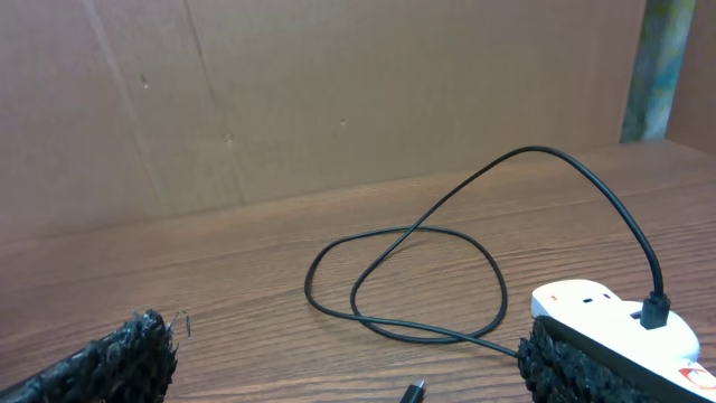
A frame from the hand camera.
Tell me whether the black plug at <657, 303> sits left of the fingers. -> nope
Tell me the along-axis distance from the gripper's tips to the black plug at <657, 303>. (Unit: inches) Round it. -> 2
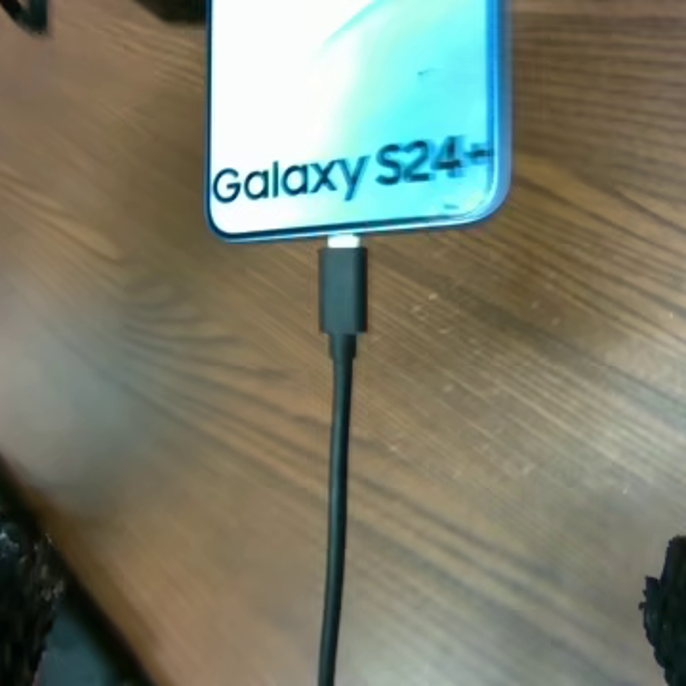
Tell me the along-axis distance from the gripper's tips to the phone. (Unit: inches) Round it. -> 3
